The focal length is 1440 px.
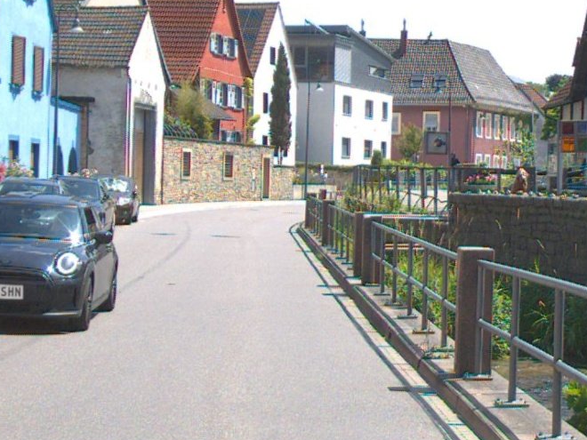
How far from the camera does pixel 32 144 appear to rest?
4912 cm

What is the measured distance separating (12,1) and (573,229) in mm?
28397

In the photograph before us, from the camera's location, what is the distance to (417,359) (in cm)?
1474

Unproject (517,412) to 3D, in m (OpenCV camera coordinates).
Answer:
(1.64, 1.35, 10.47)

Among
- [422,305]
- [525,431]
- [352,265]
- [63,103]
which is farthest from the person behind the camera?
[63,103]

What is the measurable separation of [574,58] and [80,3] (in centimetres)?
2166

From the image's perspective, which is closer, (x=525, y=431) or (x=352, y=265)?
(x=525, y=431)

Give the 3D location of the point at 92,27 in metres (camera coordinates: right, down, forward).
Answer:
(-8.37, -7.76, 62.07)

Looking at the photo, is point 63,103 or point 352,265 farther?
point 63,103

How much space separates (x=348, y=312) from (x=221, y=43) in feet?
198

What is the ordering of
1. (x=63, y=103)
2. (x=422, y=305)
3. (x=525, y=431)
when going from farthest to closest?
1. (x=63, y=103)
2. (x=422, y=305)
3. (x=525, y=431)

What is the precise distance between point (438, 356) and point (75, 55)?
4791cm

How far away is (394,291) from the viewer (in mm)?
22278

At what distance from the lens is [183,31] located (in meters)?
78.1

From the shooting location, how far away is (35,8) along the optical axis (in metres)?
49.0

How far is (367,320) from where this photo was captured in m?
19.3

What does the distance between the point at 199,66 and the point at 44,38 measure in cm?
2589

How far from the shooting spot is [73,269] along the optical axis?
55.2 ft

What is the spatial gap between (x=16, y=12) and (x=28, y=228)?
92.5 feet

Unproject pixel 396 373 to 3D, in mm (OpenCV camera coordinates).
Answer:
(991, 1411, 13802)

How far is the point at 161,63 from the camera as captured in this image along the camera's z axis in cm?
6488

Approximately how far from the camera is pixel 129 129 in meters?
60.2

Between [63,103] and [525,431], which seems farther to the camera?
[63,103]
